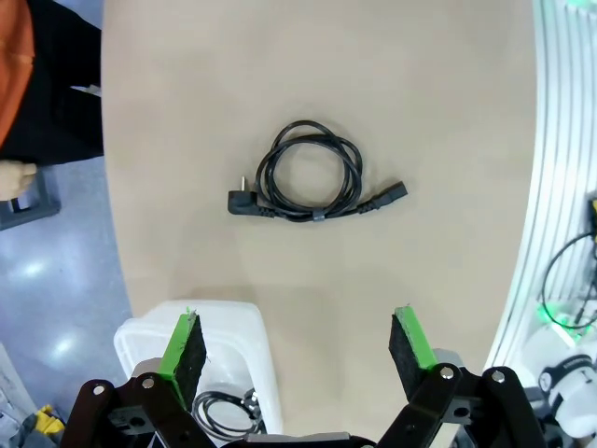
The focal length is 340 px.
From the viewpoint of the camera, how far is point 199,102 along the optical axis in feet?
1.310

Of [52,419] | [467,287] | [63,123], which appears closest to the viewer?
[467,287]

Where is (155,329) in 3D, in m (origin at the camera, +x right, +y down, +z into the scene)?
(-0.179, 0.126, 0.389)

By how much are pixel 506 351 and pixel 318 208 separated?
551 millimetres

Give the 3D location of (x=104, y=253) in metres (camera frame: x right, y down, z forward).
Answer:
(-1.023, 0.124, 1.599)

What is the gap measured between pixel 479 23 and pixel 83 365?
2732 mm

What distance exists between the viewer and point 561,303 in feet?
1.789

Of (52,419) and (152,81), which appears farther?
(52,419)

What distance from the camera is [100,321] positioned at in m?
1.780

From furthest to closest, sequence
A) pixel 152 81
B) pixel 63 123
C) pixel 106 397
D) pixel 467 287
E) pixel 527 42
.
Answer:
1. pixel 63 123
2. pixel 467 287
3. pixel 152 81
4. pixel 527 42
5. pixel 106 397

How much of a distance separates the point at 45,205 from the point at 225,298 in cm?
164.2

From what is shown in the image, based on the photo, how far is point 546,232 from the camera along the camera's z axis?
1.693ft

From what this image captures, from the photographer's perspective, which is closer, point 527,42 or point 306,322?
point 527,42

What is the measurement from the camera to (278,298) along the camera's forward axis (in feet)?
1.552

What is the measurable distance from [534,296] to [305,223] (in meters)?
0.505

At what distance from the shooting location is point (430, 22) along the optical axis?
1.071 feet

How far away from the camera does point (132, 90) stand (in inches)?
15.94

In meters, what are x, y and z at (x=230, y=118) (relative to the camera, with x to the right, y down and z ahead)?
(-0.083, -0.139, 0.401)

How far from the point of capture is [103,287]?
1681 millimetres

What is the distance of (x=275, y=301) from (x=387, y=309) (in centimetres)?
15.9

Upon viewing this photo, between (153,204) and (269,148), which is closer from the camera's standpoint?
(269,148)

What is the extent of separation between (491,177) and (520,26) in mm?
207

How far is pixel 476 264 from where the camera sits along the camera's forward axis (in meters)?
0.414
